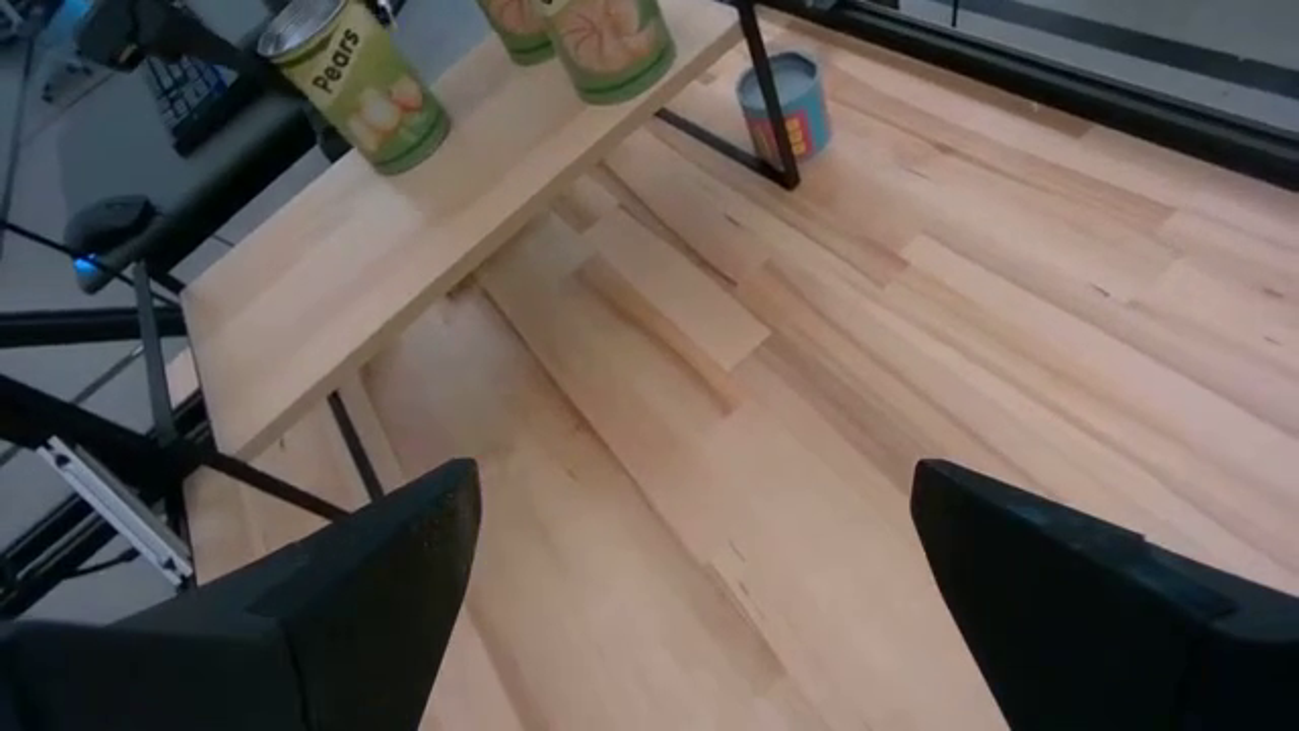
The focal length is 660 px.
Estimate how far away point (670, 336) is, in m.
0.48
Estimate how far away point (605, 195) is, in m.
0.59
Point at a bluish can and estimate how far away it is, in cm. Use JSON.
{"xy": [796, 70], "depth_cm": 48.9}
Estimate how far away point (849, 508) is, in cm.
36.9
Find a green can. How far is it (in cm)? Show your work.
Position in the image: (327, 43)
Edges: (324, 114), (393, 45)
Apparent size = √((393 - 324)² + (114 - 45)²) = 98 px
Actual size ≈ 6.0 cm
Depth = focal length × actual size / apparent size = 660 × 6.0 / 98 = 40.4 cm
